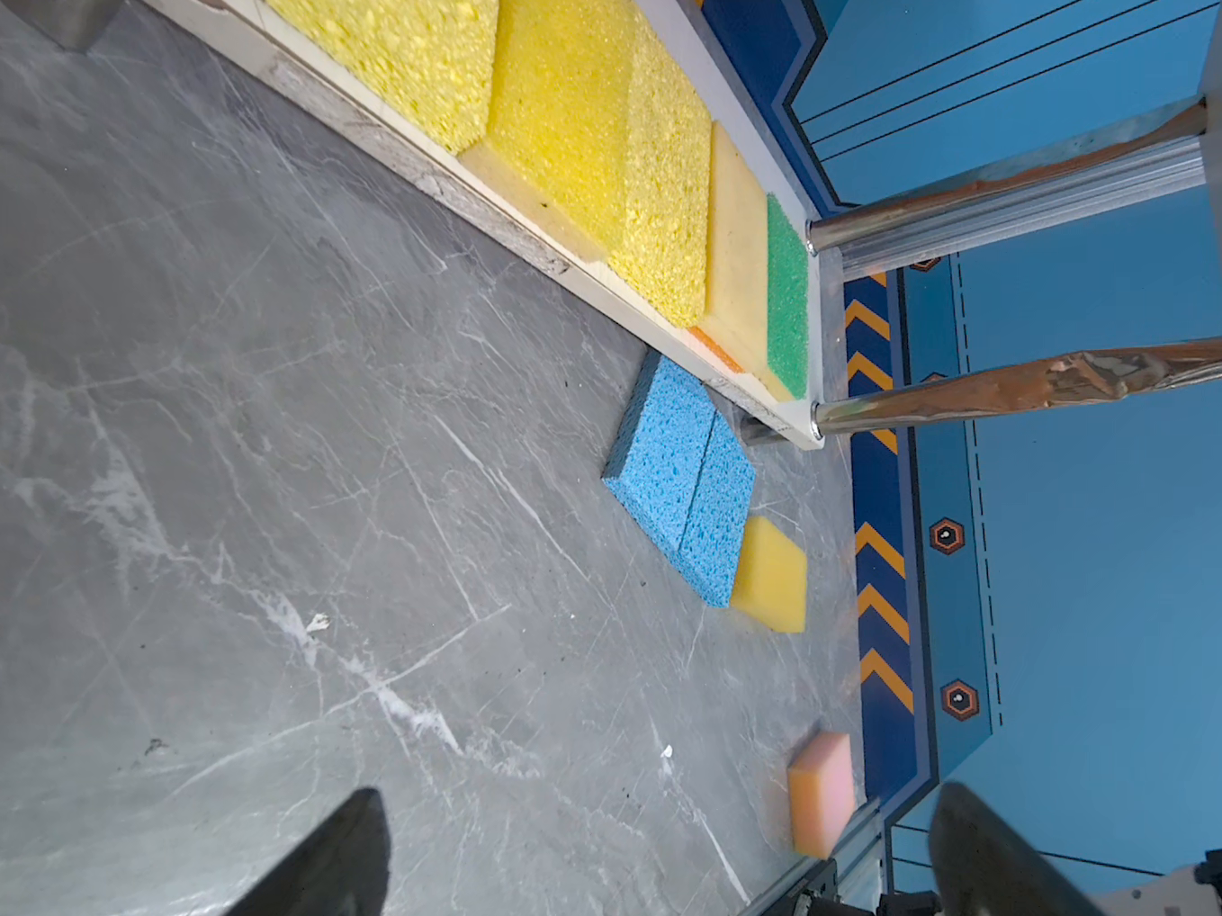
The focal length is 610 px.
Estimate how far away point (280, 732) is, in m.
0.202
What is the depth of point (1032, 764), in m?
0.724
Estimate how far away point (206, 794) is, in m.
0.184
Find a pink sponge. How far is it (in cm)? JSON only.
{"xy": [824, 803], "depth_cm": 55.0}
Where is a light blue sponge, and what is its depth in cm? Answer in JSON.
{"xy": [711, 543], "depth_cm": 43.4}
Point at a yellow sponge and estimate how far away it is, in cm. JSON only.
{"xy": [770, 585], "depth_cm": 49.8}
